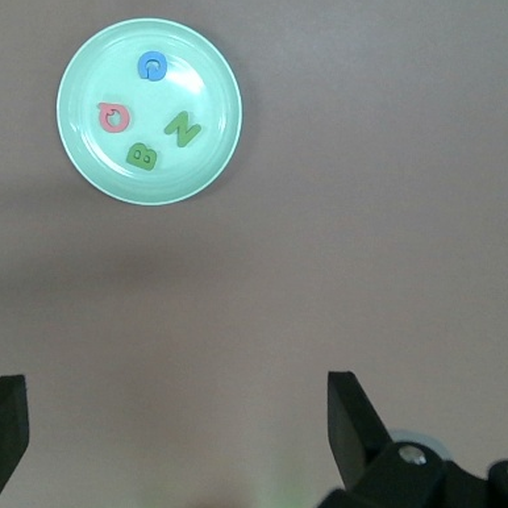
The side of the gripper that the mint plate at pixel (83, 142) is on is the left.
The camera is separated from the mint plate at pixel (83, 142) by fifty-six centimetres.
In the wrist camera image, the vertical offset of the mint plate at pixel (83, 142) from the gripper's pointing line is seven centimetres up.
